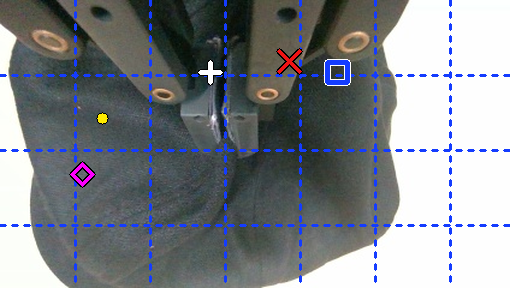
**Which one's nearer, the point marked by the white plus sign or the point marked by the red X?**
From the camera's viewpoint, the closer of the point marked by the white plus sign and the point marked by the red X is the point marked by the red X.

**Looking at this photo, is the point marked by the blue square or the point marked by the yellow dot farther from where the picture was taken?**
In this photo, of the point marked by the blue square and the point marked by the yellow dot, the more distant one is the point marked by the blue square.

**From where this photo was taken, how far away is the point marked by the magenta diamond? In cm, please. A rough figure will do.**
The point marked by the magenta diamond sits 11 centimetres from the camera.

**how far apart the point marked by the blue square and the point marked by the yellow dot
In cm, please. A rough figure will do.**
The 3D distance between the point marked by the blue square and the point marked by the yellow dot comes to 12 centimetres.

